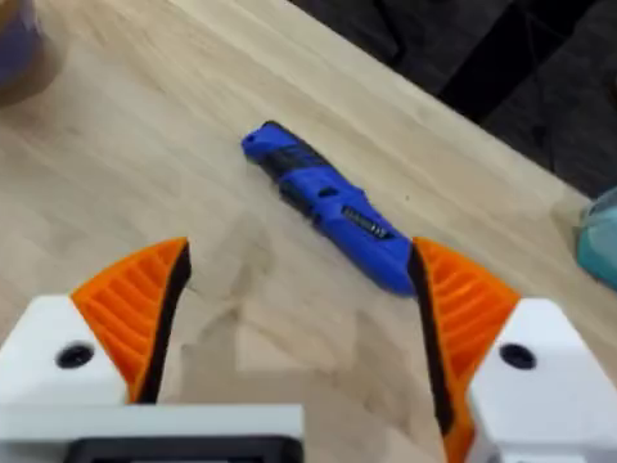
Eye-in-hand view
Is the spot at pixel (400,284) nearer to the point the photo was taken from than the spot at pixel (593,165)? Return a boolean.
true

how far is the chunky blue cylindrical screwdriver seen at (327,207) from the spot at pixel (63,62) in real life
(Unit: centimetres) Leave out the unit.
30.5

What is the depth value of the chunky blue cylindrical screwdriver seen at (327,207)? (Unit: centimetres) Leave out the unit.
43.3

Estimate how far from the lens the spot at pixel (541,142) is. (Unit: centimetres) Leave out the unit.
170.8

Find the distance between the spot at pixel (63,62) and the camera. (Unit: centimetres) Leave out the unit.
46.1

What distance separates the spot at pixel (568,264) from the camera? (Unit: centimetres) Leave out the unit.
52.2

Compute the depth of the spot at pixel (404,302) in camera coordinates. (Unit: centimetres) Leave out the unit.
46.6

please estimate depth for the spot at pixel (188,21)
(Unit: centimetres) Leave out the unit.
50.5

